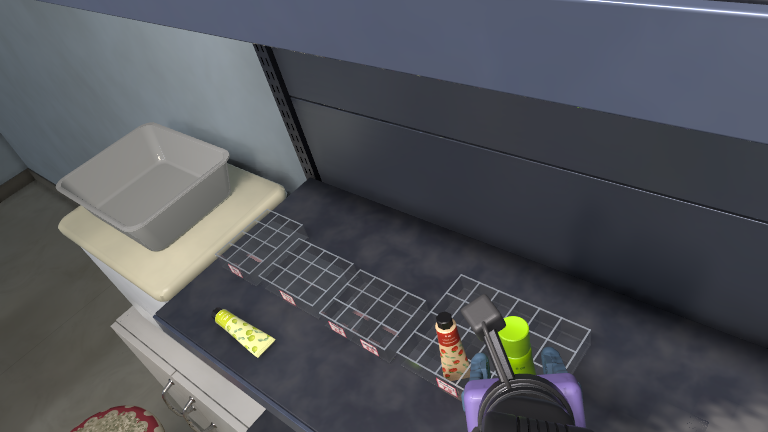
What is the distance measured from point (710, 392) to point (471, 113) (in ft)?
1.350

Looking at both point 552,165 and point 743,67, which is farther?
point 552,165

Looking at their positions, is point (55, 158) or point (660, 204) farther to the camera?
point (55, 158)

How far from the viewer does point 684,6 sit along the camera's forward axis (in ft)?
0.528

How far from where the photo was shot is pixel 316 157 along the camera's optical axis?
1.050 m

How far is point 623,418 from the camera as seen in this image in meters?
0.634

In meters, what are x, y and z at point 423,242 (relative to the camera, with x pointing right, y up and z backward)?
(0.060, -0.040, -0.898)

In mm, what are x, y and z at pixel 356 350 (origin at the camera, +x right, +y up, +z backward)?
(-36, -178, -778)

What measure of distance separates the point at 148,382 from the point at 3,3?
4.326 feet

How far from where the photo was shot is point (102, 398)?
2.107 metres

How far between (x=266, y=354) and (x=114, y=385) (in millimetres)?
1621

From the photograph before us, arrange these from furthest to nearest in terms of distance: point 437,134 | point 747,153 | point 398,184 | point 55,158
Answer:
point 55,158 > point 398,184 > point 437,134 > point 747,153

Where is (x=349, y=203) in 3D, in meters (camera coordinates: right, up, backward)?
(-0.059, 0.021, -1.006)

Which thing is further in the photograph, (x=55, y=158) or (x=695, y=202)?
(x=55, y=158)

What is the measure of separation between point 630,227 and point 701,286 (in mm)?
103

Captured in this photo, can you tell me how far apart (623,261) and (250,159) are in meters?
0.897

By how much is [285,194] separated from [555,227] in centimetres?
66.9

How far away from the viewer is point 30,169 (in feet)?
10.943

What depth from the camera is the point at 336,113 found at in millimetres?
919

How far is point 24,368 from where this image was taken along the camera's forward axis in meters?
2.304

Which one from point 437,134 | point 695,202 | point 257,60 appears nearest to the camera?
point 695,202

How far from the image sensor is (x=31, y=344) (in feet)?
7.857

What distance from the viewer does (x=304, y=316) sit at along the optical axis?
842 millimetres
